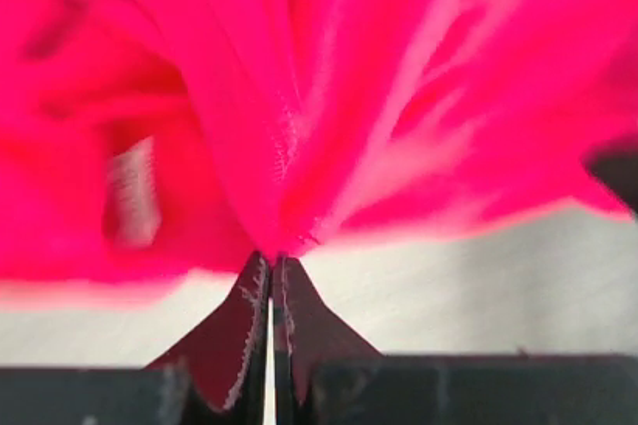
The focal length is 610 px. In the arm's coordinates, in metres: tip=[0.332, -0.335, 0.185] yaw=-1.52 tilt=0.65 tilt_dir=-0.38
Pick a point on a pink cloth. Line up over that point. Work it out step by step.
Pink cloth: at (157, 58)
Going straight down, the gripper lands at: (181, 144)
Error right in the image ≈ -0.009 m
Error up in the image ≈ 0.040 m
Image right, in the arm's axes = (cos(yaw), sin(yaw)) = (cos(-1.52), sin(-1.52)) = (0.051, -0.999)
Image up, in the arm's axes = (-sin(yaw), cos(yaw)) = (0.999, 0.051)
Move = error right * image right + error up * image up = -0.009 * (0.051, -0.999) + 0.040 * (0.999, 0.051) = (0.040, 0.011) m
Goal = tip + move = (0.332, -0.335) + (0.040, 0.011) = (0.372, -0.324) m
Length of the move = sqrt(0.040^2 + 0.011^2) = 0.041 m
Lined up already (within 0.02 m)? 0.041 >= 0.02, so no
